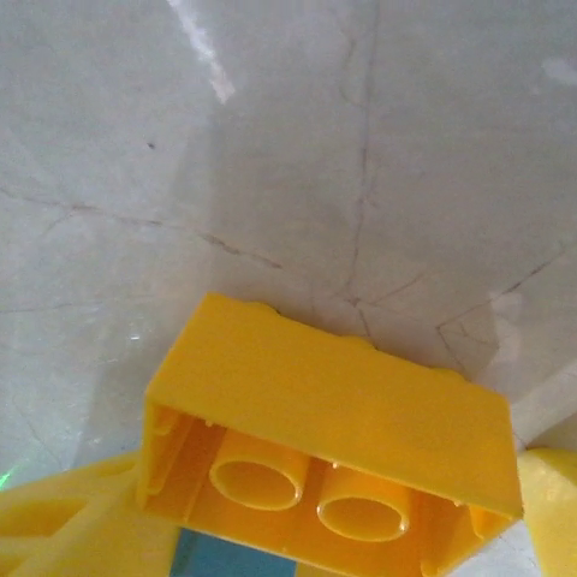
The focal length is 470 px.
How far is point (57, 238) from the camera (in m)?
0.07
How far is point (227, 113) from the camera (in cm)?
5.6
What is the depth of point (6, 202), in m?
0.07
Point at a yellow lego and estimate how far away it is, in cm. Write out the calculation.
Position in the image: (305, 445)
Edges: (148, 388), (517, 519)
Size in the image = √((517 - 148)² + (519 - 388)²) = 392 px
Physical size ≈ 5.0 cm
Depth = focal length · physical size / size in the image = 470 · 5.0 / 392 = 6.0 cm
